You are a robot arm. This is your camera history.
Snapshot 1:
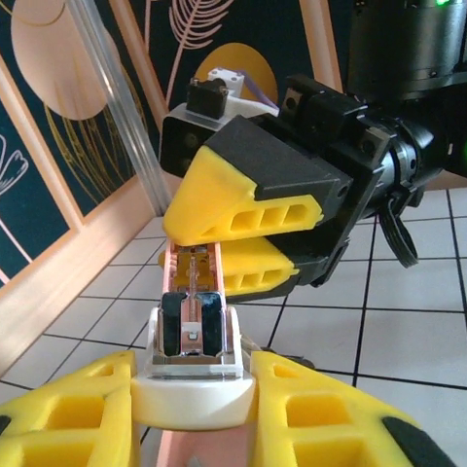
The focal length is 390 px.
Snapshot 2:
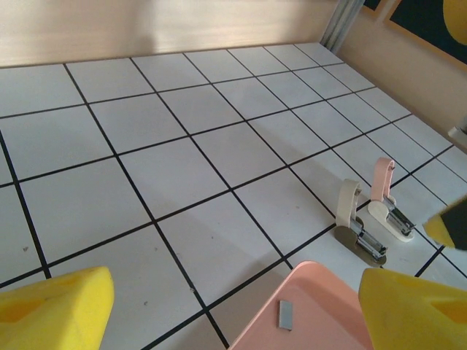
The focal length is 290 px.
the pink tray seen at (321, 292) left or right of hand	right
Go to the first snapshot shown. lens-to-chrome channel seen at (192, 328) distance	0.091 m
